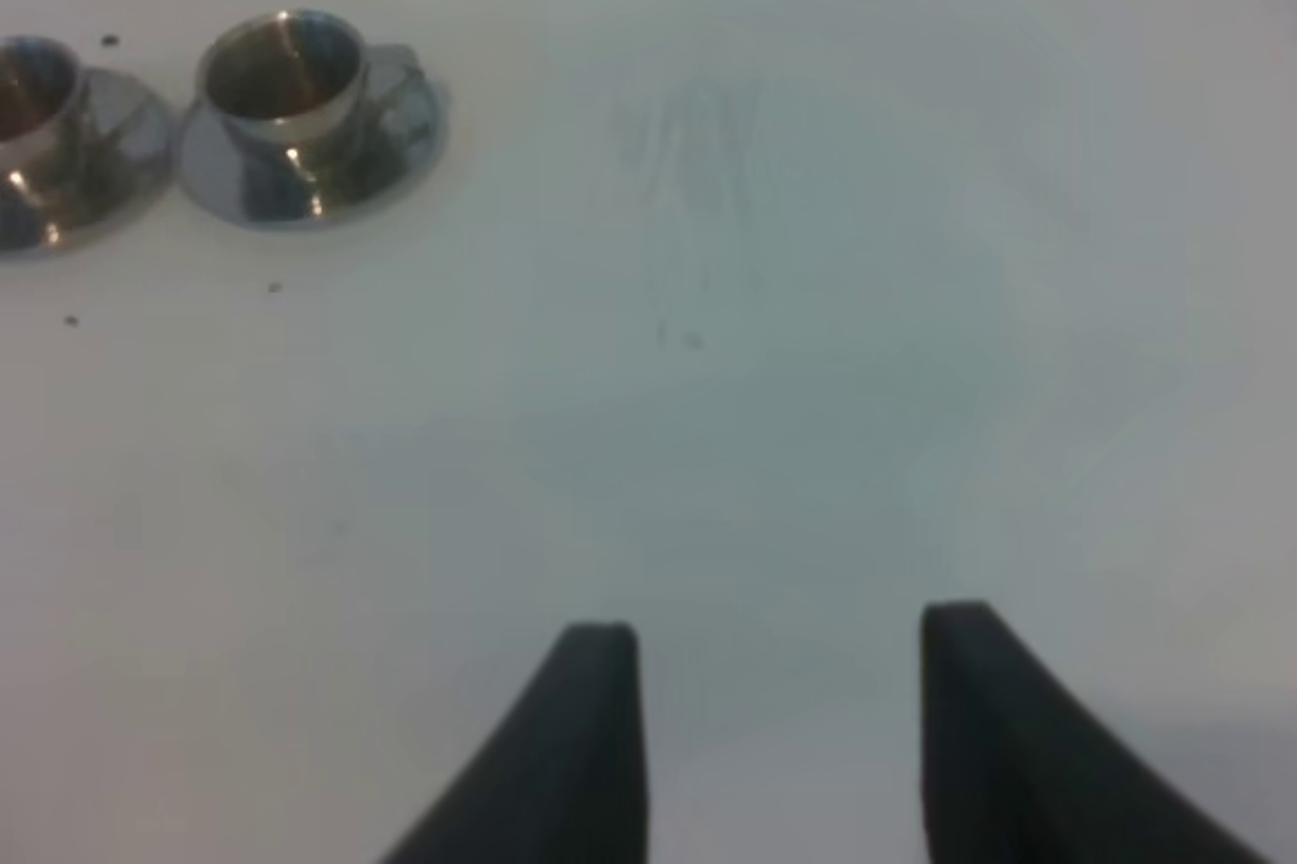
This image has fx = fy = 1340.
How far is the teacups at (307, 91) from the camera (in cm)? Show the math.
True span ≈ 6.1 cm
Opposite edges: (213, 47), (364, 118)
Span in the image = √((364 - 213)² + (118 - 47)²) = 167 px
Depth = focal length × true span / span in the image = 1340 × 6.1 / 167 = 48.9 cm
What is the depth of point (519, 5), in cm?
54.4
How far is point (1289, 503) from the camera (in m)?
0.386
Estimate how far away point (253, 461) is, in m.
0.412
